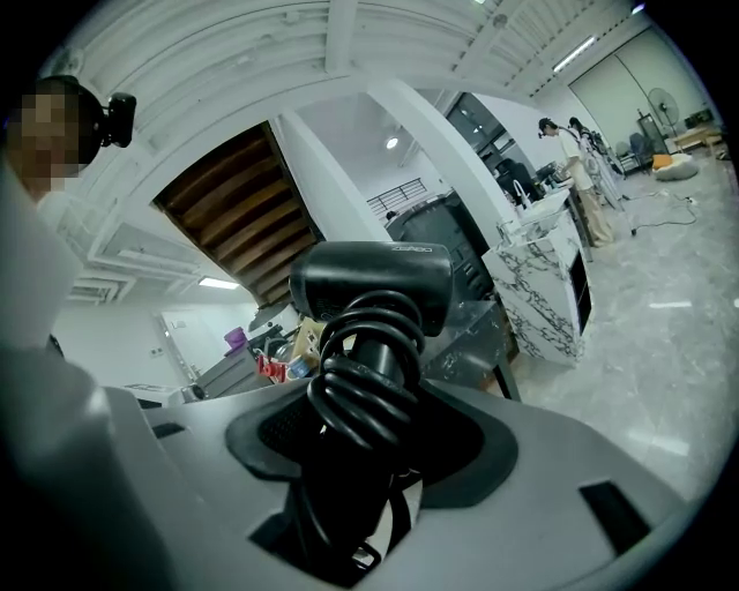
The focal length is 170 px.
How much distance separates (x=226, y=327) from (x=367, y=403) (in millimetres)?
4044

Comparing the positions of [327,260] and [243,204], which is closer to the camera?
[327,260]

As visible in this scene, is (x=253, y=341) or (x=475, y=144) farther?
(x=475, y=144)

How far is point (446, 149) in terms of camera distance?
1032mm

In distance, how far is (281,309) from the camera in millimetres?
1677

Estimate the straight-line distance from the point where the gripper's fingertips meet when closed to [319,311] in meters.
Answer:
0.053

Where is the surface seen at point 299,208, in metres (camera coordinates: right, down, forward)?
(-0.829, -1.041, 1.922)

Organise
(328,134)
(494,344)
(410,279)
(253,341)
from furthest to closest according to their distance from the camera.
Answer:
(328,134), (253,341), (494,344), (410,279)

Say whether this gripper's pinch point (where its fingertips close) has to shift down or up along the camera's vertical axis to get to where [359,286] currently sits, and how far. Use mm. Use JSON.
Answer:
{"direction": "up", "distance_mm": 58}

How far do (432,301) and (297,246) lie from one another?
2493 mm

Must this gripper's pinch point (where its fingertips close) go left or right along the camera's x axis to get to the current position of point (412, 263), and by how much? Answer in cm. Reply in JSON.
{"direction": "right", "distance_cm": 3.9}

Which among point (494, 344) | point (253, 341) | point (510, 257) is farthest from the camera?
point (253, 341)

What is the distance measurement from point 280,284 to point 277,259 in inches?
20.38

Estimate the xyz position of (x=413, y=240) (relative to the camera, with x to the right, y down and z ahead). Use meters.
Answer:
(0.333, -0.382, 1.203)

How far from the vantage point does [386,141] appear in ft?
15.138

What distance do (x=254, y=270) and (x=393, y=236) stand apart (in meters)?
1.999

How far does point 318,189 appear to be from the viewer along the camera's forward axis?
1486 millimetres

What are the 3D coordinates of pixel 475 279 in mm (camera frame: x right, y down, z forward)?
(846, -108, 1244)

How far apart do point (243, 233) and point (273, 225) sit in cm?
37.3

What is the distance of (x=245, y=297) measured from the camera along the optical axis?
3.790 meters

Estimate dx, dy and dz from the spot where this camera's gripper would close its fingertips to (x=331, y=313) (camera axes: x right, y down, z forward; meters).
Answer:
(-0.019, -0.039, 0.018)

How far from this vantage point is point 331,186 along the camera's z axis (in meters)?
1.145

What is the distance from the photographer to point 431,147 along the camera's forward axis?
3.661 feet

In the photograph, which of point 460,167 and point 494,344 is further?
point 460,167

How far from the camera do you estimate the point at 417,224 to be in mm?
1185

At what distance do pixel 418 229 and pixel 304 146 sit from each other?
1.116 meters

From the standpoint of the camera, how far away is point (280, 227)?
2031 mm
